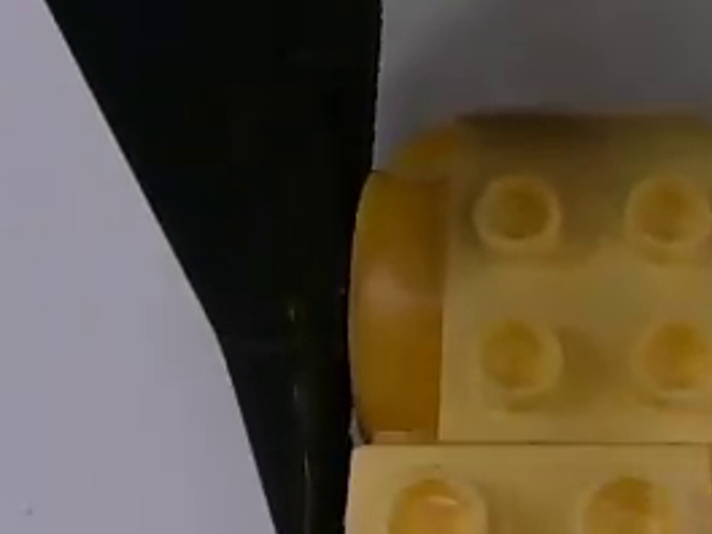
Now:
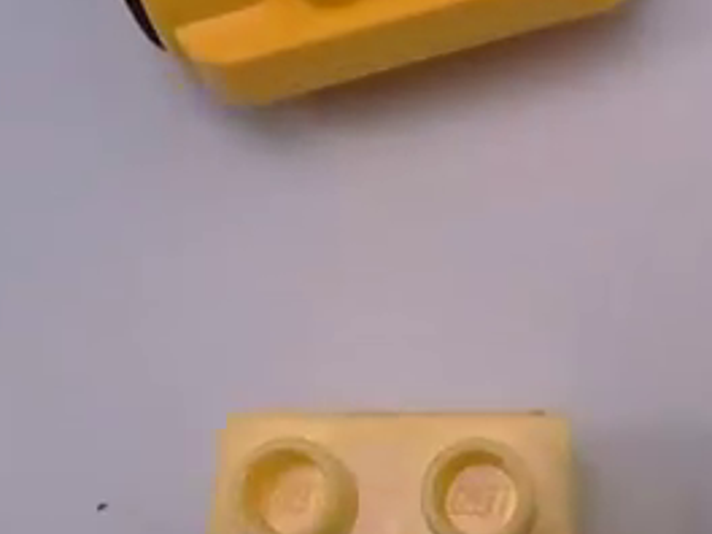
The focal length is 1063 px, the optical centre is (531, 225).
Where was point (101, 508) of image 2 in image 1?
out of view
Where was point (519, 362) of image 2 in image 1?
out of view
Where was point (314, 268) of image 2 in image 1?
out of view
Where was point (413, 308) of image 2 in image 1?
out of view
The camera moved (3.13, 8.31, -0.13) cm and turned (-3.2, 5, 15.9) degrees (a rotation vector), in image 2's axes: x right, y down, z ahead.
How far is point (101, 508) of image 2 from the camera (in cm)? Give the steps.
Same point in image 1: out of view, so can't triangulate
Depth ~ 11.3 cm
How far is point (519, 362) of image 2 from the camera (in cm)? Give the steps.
Same point in image 1: out of view, so can't triangulate
Depth ~ 11.6 cm
